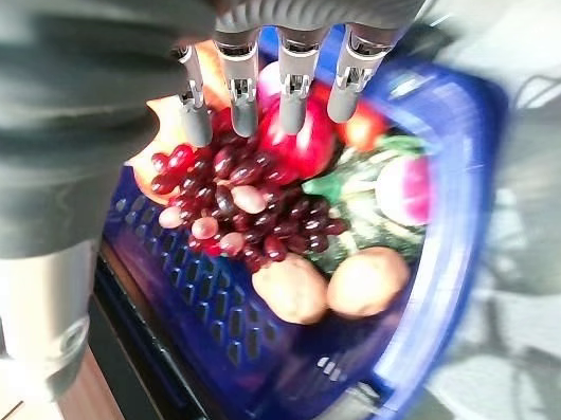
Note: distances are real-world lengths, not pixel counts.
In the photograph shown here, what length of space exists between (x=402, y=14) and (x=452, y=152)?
10.2cm

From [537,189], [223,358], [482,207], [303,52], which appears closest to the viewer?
[303,52]

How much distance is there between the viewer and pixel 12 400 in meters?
0.299

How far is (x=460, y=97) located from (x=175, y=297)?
322mm

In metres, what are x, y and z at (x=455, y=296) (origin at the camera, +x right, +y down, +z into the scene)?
(0.085, 0.042, 0.171)

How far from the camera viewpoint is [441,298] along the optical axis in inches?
6.90

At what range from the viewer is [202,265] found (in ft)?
1.416

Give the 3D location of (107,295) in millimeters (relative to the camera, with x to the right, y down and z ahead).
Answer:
(-172, 85, 328)

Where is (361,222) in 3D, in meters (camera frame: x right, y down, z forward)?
(0.090, 0.015, 0.386)

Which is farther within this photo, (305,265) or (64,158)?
(305,265)

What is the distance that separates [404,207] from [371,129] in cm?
8.6

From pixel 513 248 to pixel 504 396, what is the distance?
208 mm

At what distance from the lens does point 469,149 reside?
16.9 centimetres

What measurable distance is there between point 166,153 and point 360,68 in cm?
25.5

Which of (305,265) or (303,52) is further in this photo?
(305,265)

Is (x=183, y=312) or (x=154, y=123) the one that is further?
(x=183, y=312)

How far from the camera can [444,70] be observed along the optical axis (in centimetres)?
17.4

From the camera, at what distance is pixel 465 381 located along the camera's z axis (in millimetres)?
513

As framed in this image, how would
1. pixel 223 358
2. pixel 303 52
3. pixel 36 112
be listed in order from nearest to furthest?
pixel 36 112 → pixel 303 52 → pixel 223 358

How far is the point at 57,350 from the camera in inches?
2.46

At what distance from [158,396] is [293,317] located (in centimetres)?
16.2

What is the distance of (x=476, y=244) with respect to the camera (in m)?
0.168

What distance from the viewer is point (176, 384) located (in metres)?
0.292
